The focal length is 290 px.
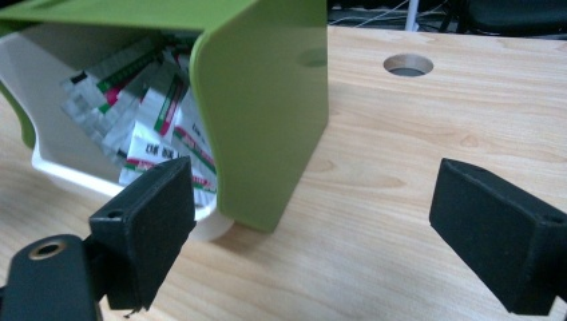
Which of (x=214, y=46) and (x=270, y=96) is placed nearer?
(x=214, y=46)

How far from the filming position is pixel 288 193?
0.20 m

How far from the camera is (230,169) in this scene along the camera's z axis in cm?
12.3

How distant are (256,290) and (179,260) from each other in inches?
2.12

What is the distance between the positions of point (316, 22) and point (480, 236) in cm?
14.7

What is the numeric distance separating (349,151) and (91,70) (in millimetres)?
186

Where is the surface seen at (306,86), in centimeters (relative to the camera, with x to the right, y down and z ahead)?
(1.5, -4.7, 18.4)

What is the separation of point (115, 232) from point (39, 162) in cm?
14.7

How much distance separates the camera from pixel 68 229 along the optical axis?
20.8cm

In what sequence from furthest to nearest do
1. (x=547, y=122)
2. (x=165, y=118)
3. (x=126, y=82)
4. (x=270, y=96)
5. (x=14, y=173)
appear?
(x=14, y=173), (x=547, y=122), (x=126, y=82), (x=165, y=118), (x=270, y=96)

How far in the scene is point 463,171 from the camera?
8.0cm

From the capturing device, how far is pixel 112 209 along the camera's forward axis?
63mm

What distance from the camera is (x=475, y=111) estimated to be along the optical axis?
244 millimetres

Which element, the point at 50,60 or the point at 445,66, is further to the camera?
the point at 445,66

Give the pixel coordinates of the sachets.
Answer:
(153, 113)

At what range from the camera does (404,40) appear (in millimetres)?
349

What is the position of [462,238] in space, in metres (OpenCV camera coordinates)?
(0.050, 0.022, 0.081)

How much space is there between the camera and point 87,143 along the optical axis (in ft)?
0.63
